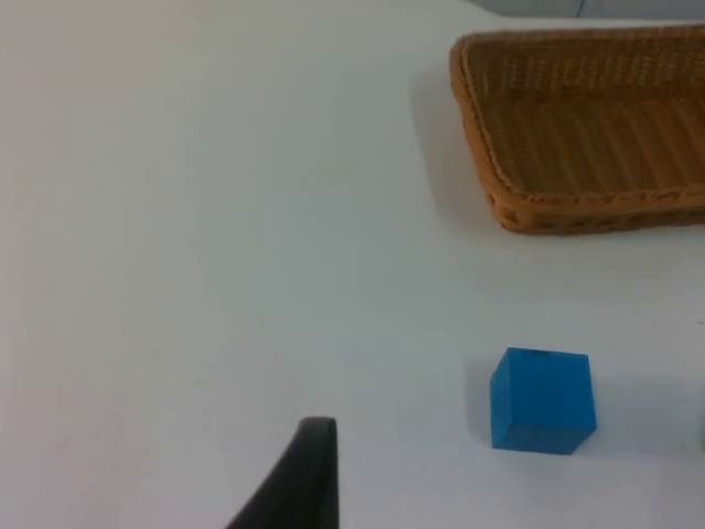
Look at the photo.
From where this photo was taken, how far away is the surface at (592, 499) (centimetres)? Roughly 41.5 cm.
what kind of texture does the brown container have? a woven, wicker-like texture
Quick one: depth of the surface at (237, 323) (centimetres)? Roughly 46.8 cm from the viewpoint.
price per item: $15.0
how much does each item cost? $15.0
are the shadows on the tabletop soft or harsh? soft
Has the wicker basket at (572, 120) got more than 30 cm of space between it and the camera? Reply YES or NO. YES
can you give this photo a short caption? blue block and woven basket on a white table
